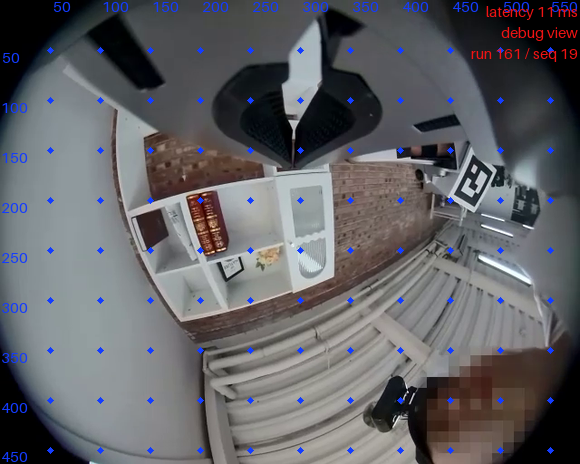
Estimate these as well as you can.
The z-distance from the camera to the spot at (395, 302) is 1458 mm.
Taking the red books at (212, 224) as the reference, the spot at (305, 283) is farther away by 252 mm.
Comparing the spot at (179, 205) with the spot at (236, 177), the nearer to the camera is the spot at (179, 205).
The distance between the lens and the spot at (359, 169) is 1105 mm.
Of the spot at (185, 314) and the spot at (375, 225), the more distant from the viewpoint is the spot at (375, 225).
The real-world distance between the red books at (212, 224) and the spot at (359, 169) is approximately 1241 mm.
